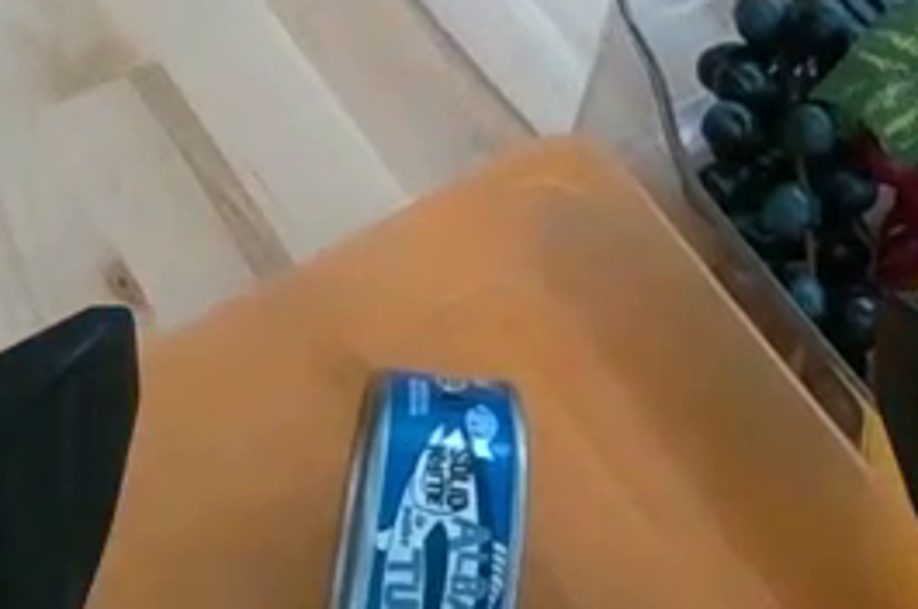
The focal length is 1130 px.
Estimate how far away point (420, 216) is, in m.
0.289
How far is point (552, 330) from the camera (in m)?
0.346
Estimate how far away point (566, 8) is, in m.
0.419
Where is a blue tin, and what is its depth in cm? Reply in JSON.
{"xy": [431, 562], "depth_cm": 22.3}
